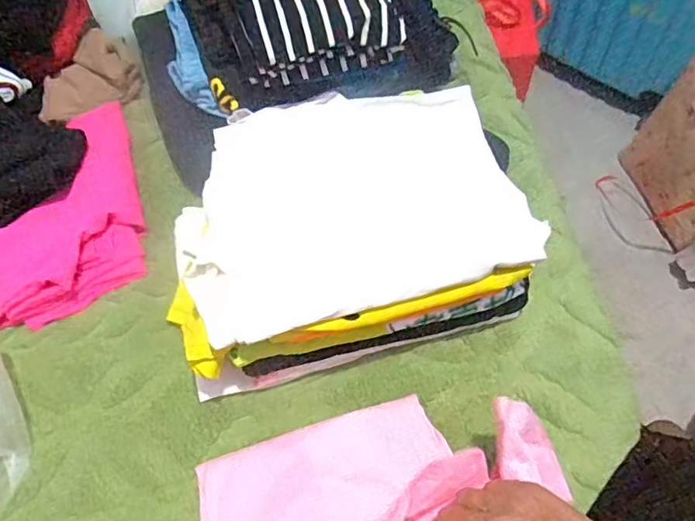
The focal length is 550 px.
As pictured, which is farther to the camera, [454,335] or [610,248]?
[610,248]

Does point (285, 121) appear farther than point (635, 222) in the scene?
No

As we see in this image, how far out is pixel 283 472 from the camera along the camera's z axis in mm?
433

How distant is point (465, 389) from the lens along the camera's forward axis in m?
0.471

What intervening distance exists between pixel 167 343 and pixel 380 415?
0.206 m

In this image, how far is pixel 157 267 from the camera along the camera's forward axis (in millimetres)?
552

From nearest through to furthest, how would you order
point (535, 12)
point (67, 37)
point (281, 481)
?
point (281, 481) < point (67, 37) < point (535, 12)

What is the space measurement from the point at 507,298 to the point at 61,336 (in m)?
0.415

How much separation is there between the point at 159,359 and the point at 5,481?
6.07 inches

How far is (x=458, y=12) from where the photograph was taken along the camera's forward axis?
28.96 inches

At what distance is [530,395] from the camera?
47.3 centimetres

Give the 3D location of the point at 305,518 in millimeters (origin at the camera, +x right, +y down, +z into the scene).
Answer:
(-32, 197, 421)

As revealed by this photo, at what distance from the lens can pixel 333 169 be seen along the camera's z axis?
1.662ft

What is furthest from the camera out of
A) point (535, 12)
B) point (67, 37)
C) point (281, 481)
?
point (535, 12)

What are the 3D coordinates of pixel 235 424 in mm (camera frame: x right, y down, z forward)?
(-95, 138, 465)

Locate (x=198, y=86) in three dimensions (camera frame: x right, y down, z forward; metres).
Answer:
(-0.150, -0.176, 0.557)

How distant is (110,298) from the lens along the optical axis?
54.1 cm

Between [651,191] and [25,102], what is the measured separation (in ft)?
3.367

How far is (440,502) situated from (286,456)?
0.432 ft

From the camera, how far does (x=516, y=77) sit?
96.7cm

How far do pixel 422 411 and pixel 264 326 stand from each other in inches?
5.93

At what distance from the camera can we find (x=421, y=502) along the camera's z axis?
14.43 inches

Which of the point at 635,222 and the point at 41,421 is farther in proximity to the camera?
the point at 635,222
